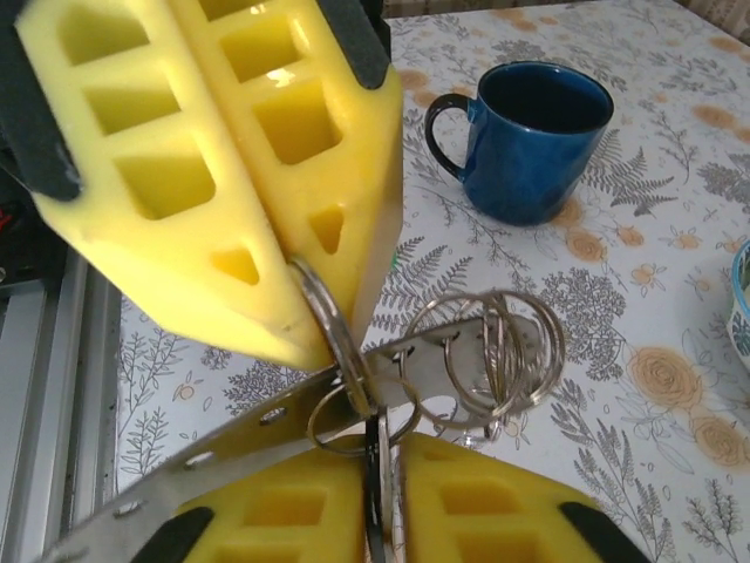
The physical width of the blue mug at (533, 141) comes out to 10.6 cm.
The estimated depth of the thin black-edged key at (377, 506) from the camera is 7.4 cm.
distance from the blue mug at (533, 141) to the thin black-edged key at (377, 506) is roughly 25.8 cm
